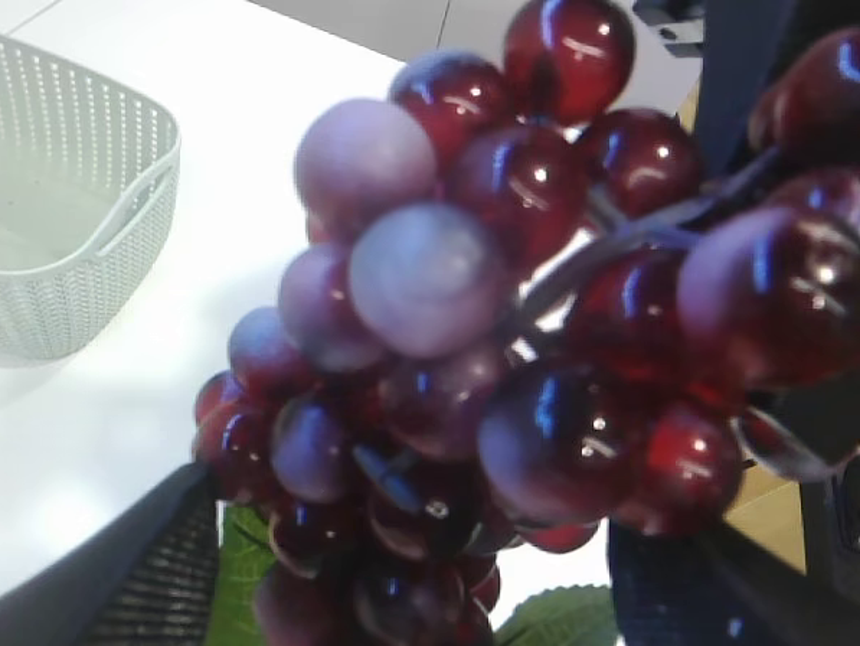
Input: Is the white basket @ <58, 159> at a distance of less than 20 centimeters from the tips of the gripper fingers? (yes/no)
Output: no
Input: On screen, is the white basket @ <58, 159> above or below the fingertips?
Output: above
